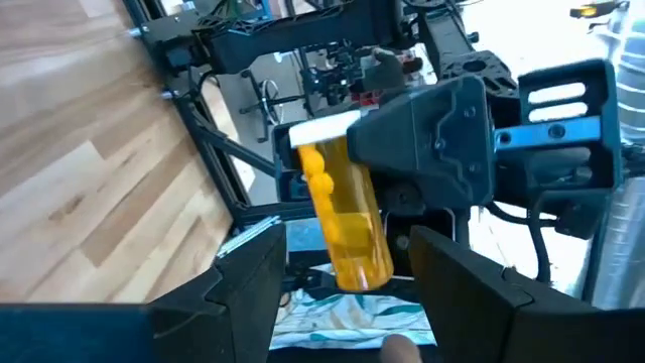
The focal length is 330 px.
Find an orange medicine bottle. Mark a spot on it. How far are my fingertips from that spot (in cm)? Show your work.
Where the fingertips would meet: at (354, 241), depth ~ 11.0 cm
Orange medicine bottle: at (339, 182), depth ~ 14.8 cm
Ahead = object depth - fingertip depth = 14.8 - 11.0 = 3.8 cm
Right of the fingertips ~ -0.3 cm
Down from the fingertips ~ -2.0 cm
Total distance = sqrt(ahead**2 + right**2 + down**2) = sqrt(3.8**2 + (-0.3)**2 + (-2.0)**2) = 4.3 cm
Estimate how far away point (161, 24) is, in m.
0.556
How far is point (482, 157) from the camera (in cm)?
15.3
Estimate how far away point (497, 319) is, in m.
0.064
